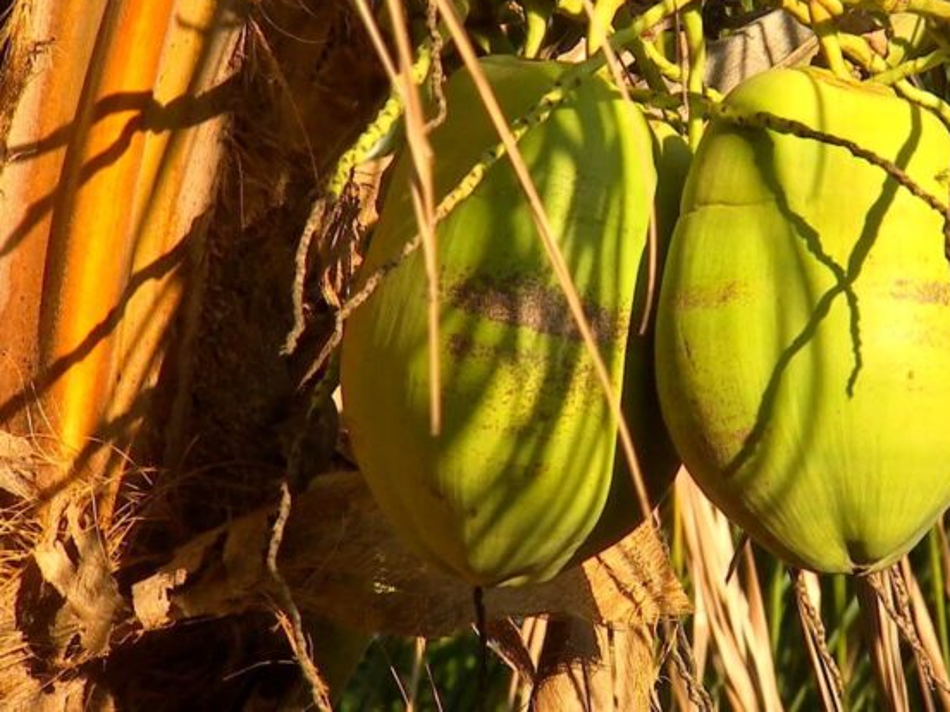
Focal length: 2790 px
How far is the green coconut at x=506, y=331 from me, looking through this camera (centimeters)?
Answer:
Approx. 128.4cm
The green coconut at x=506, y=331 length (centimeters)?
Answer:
Approx. 24.0cm
